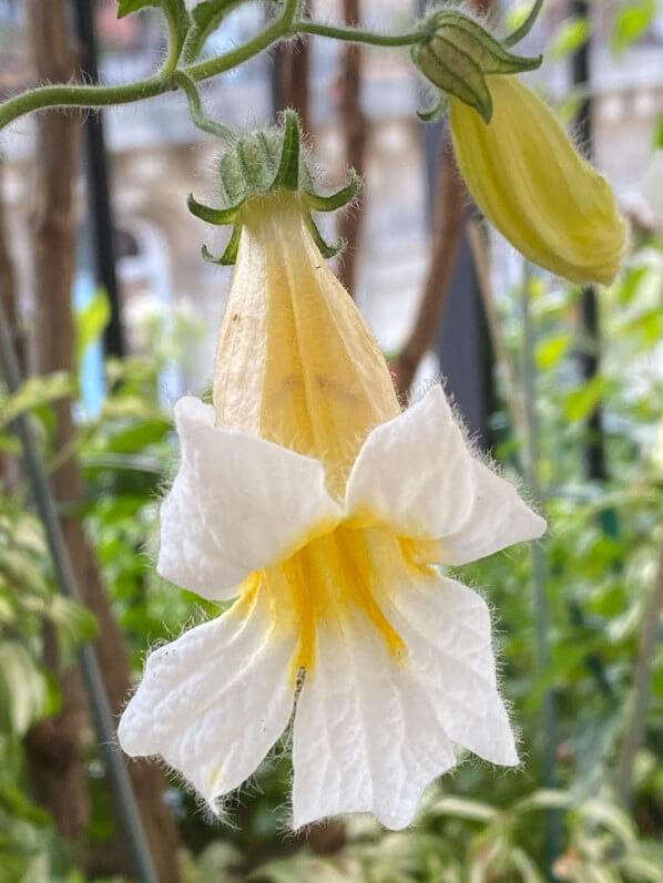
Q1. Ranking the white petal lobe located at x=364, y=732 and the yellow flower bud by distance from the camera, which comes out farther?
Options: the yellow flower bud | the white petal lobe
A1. the yellow flower bud

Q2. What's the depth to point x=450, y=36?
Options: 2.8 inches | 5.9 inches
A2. 5.9 inches

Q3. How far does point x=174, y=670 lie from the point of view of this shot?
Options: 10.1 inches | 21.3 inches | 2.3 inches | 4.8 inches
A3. 4.8 inches

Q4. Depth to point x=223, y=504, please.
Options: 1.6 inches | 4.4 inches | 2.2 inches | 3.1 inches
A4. 4.4 inches

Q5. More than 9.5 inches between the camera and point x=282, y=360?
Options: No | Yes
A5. No

